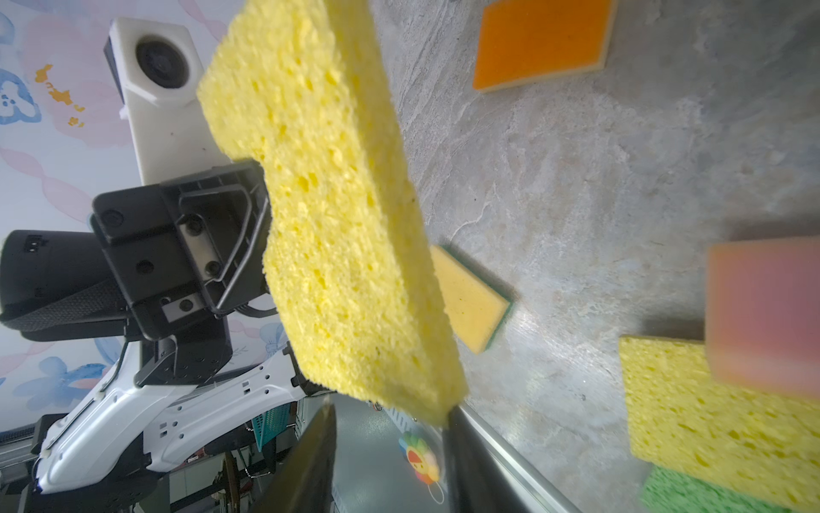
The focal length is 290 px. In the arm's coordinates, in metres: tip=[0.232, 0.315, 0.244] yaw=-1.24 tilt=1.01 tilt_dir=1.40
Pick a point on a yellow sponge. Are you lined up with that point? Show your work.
Yellow sponge: pixel (294, 93)
Spot straight below the gripper: (616, 314)
Gap right in the image ≈ -0.001 m
Gap up in the image ≈ 0.090 m
Image right, in the arm's axes = (cos(yaw), sin(yaw)) = (cos(-1.24), sin(-1.24)) = (0.325, -0.946)
Image up, in the arm's axes = (-sin(yaw), cos(yaw)) = (0.946, 0.325)
Move = gap right × image right + gap up × image up = -0.001 × (0.325, -0.946) + 0.090 × (0.946, 0.325) = (0.085, 0.030) m
Target = tip + move = (0.232, 0.315) + (0.085, 0.030) = (0.317, 0.345) m
Distance to move = √(0.085² + 0.030²) = 0.090 m
Lined up (within 0.02 m)? 0.090 ≥ 0.02, so no
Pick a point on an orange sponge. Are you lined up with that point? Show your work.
Orange sponge: pixel (542, 38)
Spot straight below the gripper: (616, 314)
Gap right in the image ≈ -0.051 m
Gap up in the image ≈ 0.216 m
Image right, in the arm's axes = (cos(yaw), sin(yaw)) = (cos(-1.24), sin(-1.24)) = (0.325, -0.946)
Image up, in the arm's axes = (-sin(yaw), cos(yaw)) = (0.946, 0.325)
Move = gap right × image right + gap up × image up = -0.051 × (0.325, -0.946) + 0.216 × (0.946, 0.325) = (0.188, 0.118) m
Target = tip + move = (0.232, 0.315) + (0.188, 0.118) = (0.420, 0.433) m
Distance to move = √(0.188² + 0.118²) = 0.222 m
Lined up (within 0.02 m)? 0.222 ≥ 0.02, so no
